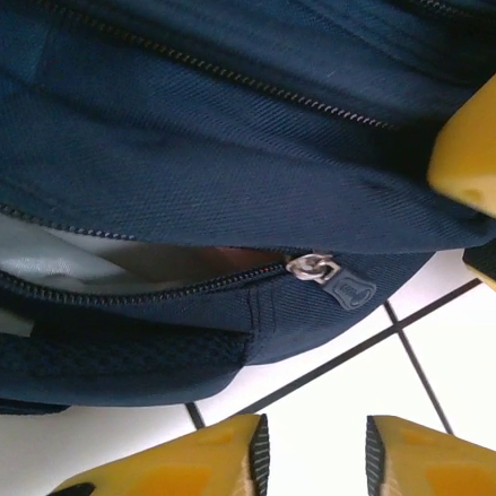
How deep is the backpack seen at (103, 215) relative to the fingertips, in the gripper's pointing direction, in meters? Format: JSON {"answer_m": 0.031}
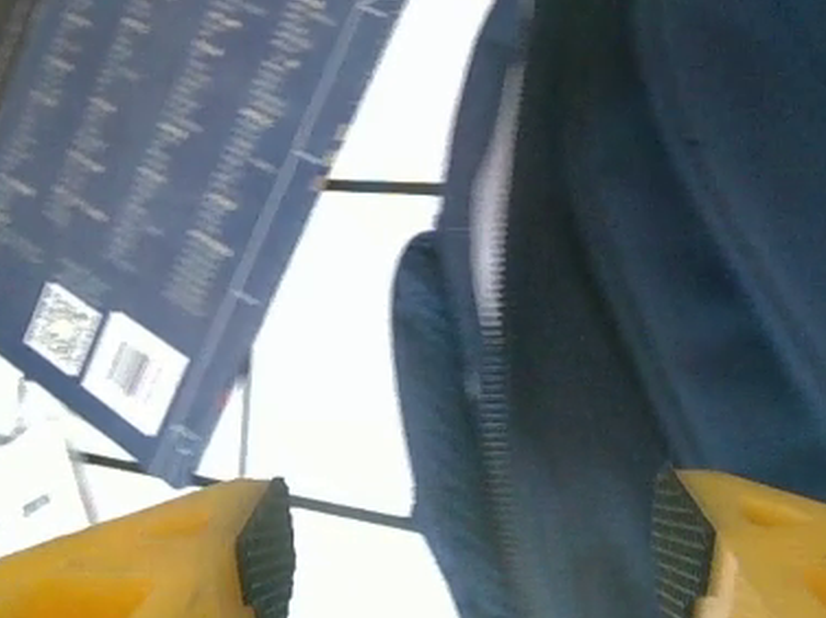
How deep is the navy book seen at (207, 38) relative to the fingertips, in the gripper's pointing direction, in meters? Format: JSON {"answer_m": 0.210}
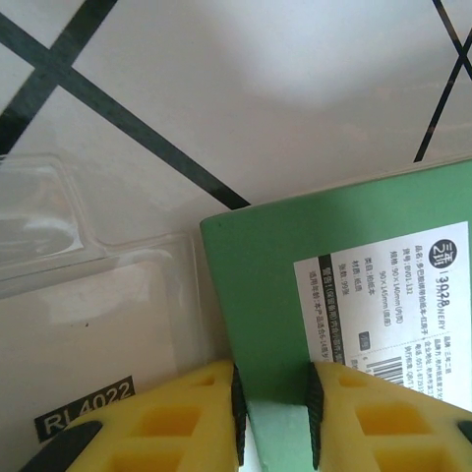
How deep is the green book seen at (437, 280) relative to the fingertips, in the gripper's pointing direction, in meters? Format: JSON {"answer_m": 0.005}
